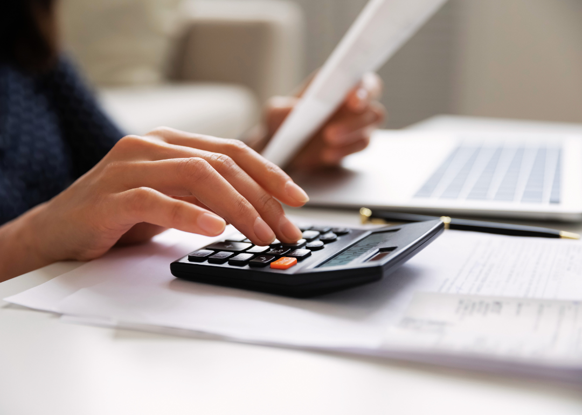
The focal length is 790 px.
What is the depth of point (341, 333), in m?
0.396
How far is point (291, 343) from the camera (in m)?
0.393
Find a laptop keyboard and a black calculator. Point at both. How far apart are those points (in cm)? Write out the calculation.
Laptop keyboard: pixel (497, 175), depth ≈ 63.8 cm
Black calculator: pixel (307, 257), depth ≈ 44.6 cm
Difference across the image ≈ 16.6 cm
Depth difference = 63.8 - 44.6 = 19.2 cm
Distance = √(difference across the image² + depth difference²) = √(16.6² + 19.2²) = 25.4 cm
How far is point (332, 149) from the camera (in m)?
0.710
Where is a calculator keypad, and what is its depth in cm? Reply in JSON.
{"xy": [267, 254], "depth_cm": 45.0}
